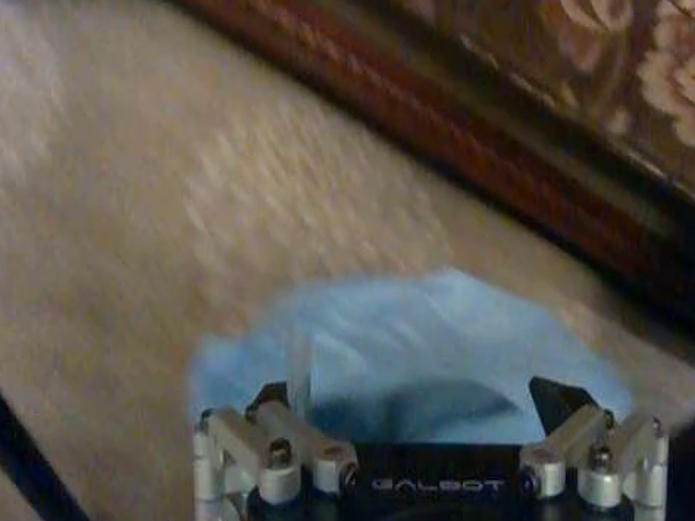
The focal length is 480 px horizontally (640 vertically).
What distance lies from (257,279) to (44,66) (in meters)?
0.37

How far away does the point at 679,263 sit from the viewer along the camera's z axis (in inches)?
34.54

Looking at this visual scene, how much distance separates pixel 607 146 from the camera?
68.2cm

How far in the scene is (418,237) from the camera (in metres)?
0.84

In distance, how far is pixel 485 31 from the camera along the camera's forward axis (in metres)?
0.62

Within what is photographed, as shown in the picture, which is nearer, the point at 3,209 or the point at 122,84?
the point at 3,209

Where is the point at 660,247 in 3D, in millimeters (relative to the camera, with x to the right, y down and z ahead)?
(608, -18, 867)

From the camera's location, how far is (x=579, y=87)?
634 millimetres

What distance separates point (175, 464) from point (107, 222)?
0.25 metres

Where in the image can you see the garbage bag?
(407,351)

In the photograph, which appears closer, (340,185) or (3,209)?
(3,209)

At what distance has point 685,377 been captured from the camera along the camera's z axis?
0.97m

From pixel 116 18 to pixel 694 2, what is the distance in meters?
0.86

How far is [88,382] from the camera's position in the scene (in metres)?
0.53

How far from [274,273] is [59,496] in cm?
34.4

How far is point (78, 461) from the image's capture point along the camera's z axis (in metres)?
0.49

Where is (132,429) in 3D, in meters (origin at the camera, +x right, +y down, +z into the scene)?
(-0.218, 0.130, 0.524)

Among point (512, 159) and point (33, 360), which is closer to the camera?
point (33, 360)
